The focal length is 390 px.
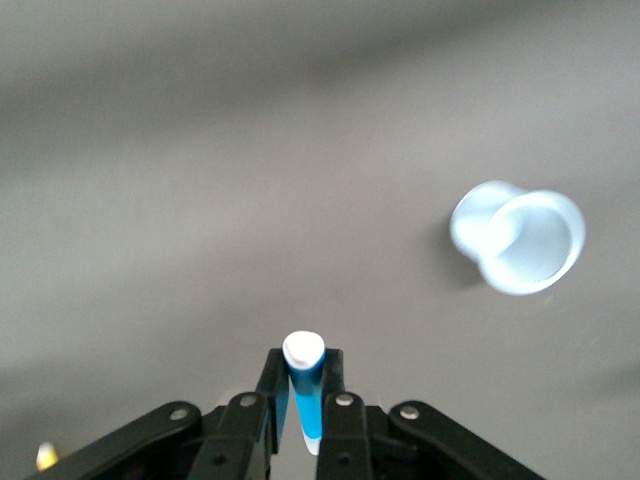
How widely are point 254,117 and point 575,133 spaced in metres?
0.347

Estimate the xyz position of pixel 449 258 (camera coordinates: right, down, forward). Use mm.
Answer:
(147, 20, 447)

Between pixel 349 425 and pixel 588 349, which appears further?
pixel 588 349

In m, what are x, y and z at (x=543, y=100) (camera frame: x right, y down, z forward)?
(0.235, -0.150, 0.407)

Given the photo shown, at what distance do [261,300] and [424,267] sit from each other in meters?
0.194

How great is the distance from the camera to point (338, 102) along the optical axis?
0.405 metres

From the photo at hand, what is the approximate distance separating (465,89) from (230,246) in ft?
1.002

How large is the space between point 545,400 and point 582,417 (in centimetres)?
5.9

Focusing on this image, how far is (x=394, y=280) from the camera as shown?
45.2 cm

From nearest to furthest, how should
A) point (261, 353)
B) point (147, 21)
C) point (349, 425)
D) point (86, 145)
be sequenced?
point (349, 425) < point (147, 21) < point (86, 145) < point (261, 353)

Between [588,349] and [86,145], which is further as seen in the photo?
[588,349]

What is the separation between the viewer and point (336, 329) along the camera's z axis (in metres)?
0.466

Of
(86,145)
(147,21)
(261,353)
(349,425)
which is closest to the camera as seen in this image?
(349,425)

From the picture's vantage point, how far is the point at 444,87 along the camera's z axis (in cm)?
40.3

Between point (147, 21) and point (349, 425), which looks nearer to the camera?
point (349, 425)

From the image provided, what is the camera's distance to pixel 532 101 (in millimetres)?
407

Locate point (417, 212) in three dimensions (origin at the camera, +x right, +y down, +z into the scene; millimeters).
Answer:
(106, -32, 434)

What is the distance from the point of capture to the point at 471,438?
0.100m

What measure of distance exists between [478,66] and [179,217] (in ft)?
1.176

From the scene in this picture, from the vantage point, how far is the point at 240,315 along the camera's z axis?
0.460 m

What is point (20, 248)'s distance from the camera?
1.433ft

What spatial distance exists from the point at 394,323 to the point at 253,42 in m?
0.347

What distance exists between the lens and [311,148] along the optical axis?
1.364ft
